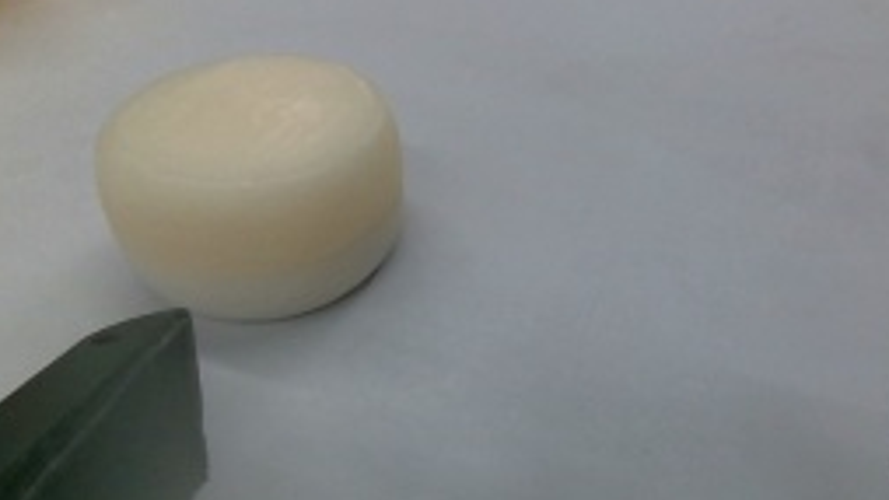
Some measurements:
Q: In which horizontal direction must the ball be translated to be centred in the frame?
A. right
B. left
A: A
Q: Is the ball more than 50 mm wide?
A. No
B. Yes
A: B
